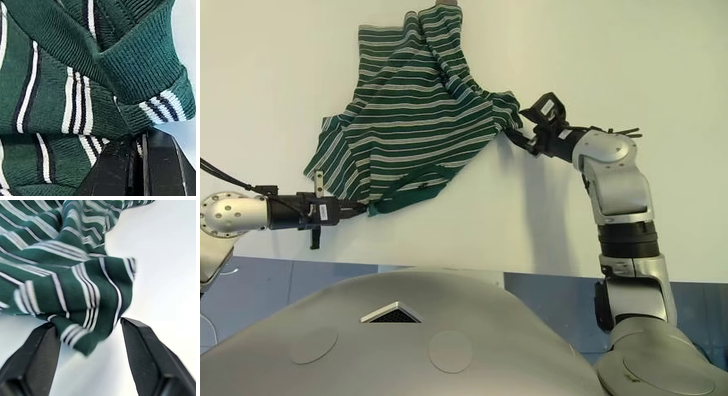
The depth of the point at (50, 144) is 0.109 m.
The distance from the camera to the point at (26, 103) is 0.115 m.
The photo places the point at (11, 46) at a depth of 0.131 m.
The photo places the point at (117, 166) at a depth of 0.071 m.
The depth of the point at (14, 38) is 0.133 m.
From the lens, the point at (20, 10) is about 0.134 m away.
